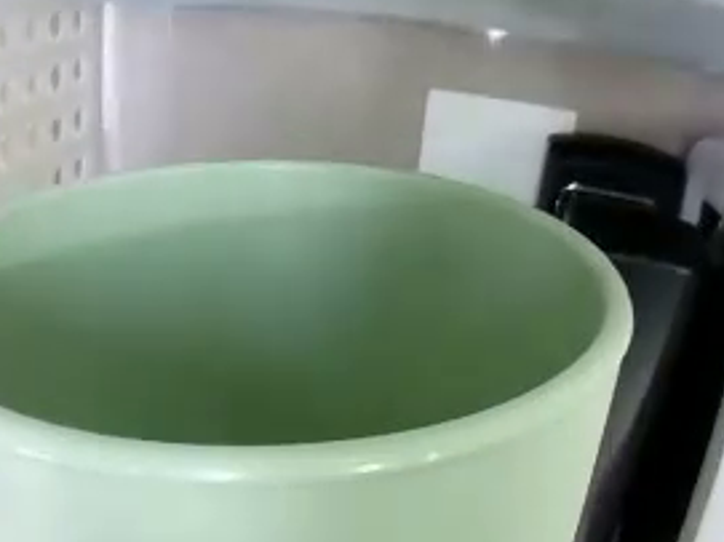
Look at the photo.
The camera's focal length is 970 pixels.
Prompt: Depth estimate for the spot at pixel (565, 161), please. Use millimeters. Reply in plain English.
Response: The distance from the camera to the spot at pixel (565, 161) is 224 millimeters.

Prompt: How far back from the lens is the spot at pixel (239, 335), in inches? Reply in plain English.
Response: The spot at pixel (239, 335) is at a depth of 6 inches.

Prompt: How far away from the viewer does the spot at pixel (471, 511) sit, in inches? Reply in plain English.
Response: Relative to the camera, the spot at pixel (471, 511) sits at a depth of 3 inches.

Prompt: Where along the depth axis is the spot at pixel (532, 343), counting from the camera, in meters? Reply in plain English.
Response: The depth of the spot at pixel (532, 343) is 0.12 meters.

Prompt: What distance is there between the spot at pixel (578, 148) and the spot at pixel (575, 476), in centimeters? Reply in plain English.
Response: A straight line from the spot at pixel (578, 148) to the spot at pixel (575, 476) would be 14 centimeters long.

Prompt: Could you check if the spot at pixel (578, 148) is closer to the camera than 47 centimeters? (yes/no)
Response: Yes.

